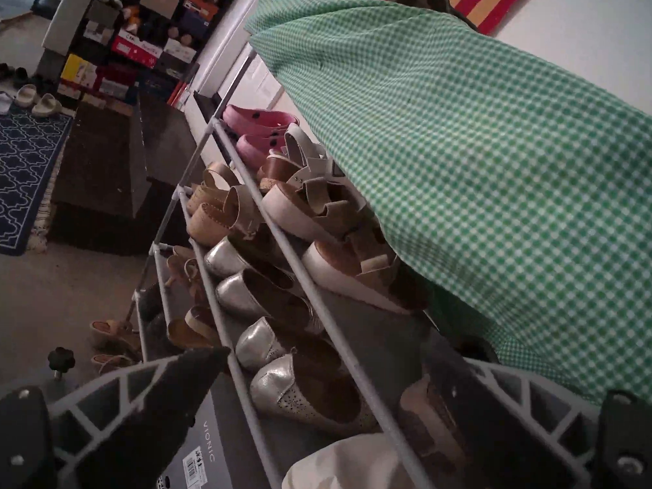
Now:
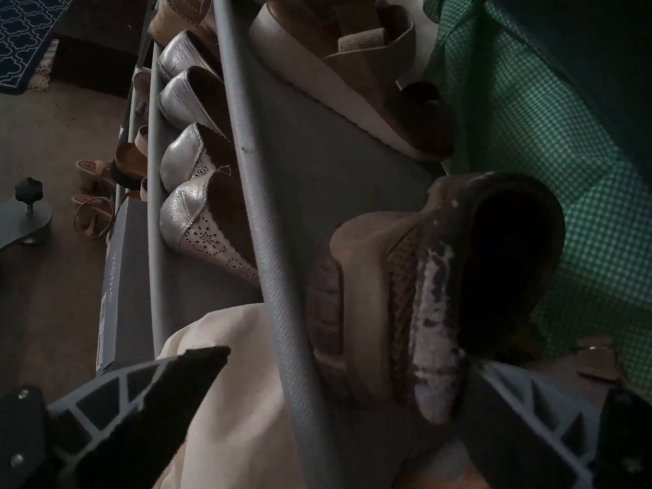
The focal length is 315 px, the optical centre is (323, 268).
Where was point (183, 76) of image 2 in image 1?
[239, 278]
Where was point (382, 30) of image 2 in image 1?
[386, 255]
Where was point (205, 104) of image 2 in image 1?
[256, 296]
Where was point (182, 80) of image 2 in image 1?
[239, 281]
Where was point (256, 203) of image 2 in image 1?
[370, 393]
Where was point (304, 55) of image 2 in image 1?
[343, 278]
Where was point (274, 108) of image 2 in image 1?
[340, 320]
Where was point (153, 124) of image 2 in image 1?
[217, 315]
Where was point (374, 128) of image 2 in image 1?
[383, 305]
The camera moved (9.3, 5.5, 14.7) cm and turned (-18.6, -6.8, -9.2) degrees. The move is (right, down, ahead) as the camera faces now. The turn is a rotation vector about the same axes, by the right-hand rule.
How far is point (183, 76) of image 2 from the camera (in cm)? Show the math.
Same point in image 1: (239, 278)
Lens distortion: too large to triangulate
Depth by eye ≈ 31.9 cm
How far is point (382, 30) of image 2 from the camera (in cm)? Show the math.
Same point in image 1: (386, 255)
Lens distortion: too large to triangulate
Depth by eye ≈ 21.5 cm
